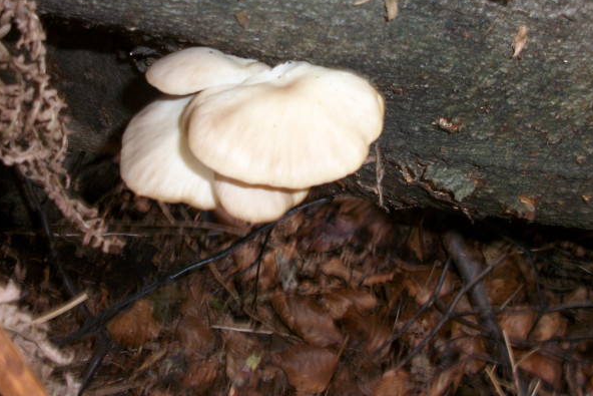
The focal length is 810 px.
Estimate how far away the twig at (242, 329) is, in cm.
64.6
